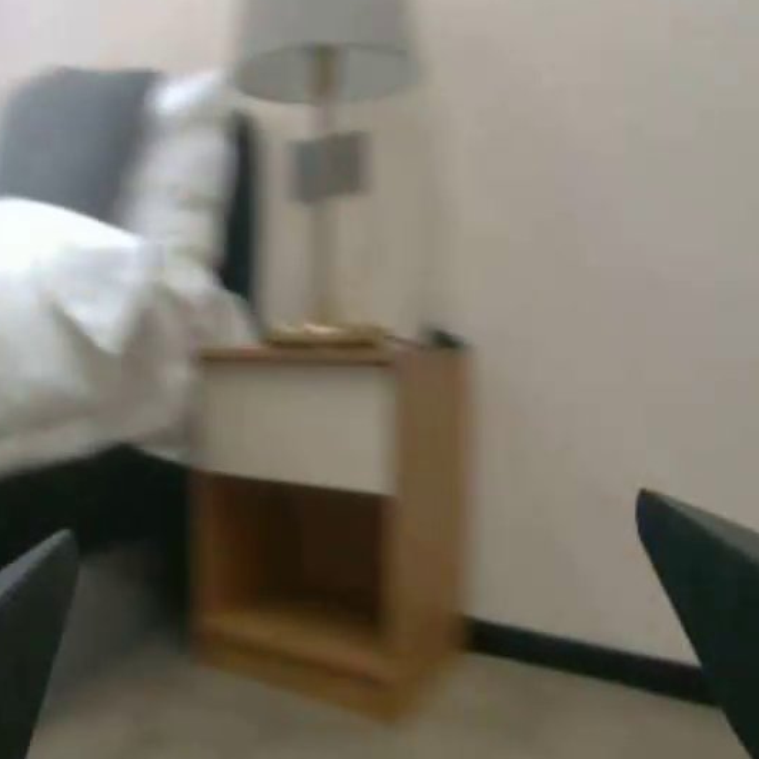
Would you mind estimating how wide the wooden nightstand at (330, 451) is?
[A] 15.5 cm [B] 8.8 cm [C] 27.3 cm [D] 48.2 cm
[D]
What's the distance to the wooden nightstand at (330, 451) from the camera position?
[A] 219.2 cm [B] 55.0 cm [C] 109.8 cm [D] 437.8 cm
[C]
